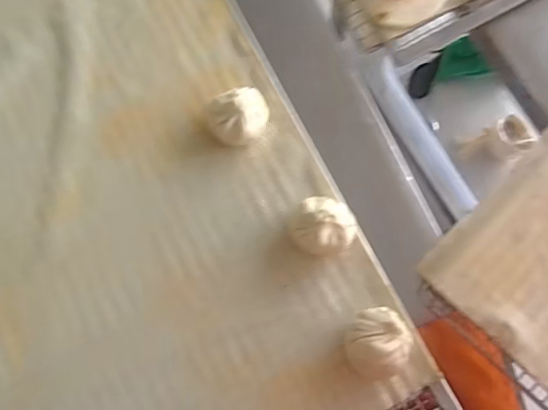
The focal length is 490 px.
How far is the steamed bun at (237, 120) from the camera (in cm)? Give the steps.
Edges: (204, 116), (270, 116)
Real size ≈ 6.2 cm
Size in the image = 270 - 204 = 66 px
Distance from the camera = focal length · real size / size in the image = 490 · 6.2 / 66 = 46.0 cm
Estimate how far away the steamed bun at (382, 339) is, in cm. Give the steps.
Edges: (378, 306), (378, 379)
Real size ≈ 6.1 cm
Size in the image = 379 - 306 = 73 px
Distance from the camera = focal length · real size / size in the image = 490 · 6.1 / 73 = 40.9 cm
